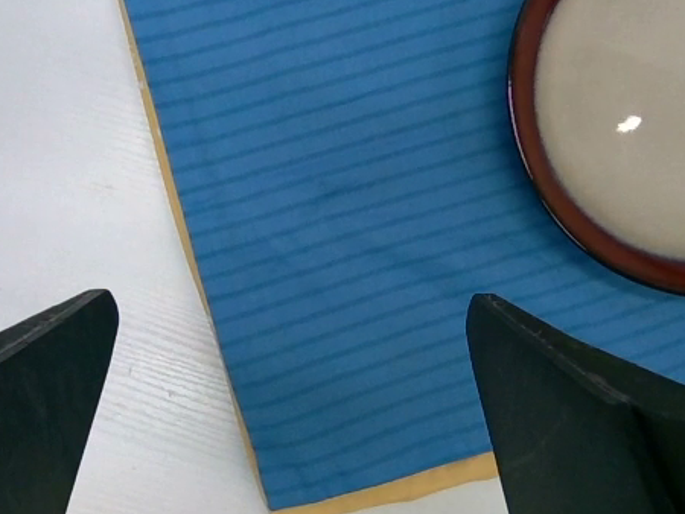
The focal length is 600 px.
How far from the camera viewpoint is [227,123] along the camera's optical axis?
304 millimetres

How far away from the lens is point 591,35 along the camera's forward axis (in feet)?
0.999

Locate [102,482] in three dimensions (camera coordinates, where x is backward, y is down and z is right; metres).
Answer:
(-0.308, 0.118, -0.126)

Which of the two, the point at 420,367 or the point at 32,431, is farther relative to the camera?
the point at 420,367

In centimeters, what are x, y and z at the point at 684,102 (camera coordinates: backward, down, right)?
(-30.9, -8.0, 17.5)

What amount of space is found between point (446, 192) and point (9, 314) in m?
0.237

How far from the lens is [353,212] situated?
310mm

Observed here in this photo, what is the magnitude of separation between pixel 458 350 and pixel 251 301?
0.111 metres

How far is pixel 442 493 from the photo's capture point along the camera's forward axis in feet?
1.059

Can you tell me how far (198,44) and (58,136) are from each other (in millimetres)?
87

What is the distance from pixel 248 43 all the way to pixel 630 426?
0.277 metres

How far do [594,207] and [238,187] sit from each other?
0.596ft

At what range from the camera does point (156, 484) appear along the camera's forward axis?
0.310 metres

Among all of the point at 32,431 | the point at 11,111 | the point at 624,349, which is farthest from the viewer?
the point at 624,349

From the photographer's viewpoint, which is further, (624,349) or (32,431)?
(624,349)

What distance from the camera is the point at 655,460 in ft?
0.233

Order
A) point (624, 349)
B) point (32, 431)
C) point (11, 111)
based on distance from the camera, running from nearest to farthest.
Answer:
point (32, 431), point (11, 111), point (624, 349)

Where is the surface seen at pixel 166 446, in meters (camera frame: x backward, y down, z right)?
(-0.310, 0.099, -0.092)

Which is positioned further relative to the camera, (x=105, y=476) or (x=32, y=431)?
(x=105, y=476)

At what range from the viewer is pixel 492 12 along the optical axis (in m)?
0.314

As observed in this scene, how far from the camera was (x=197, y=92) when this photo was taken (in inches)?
11.87

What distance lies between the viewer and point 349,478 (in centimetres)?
31.0

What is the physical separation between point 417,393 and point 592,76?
0.610 feet
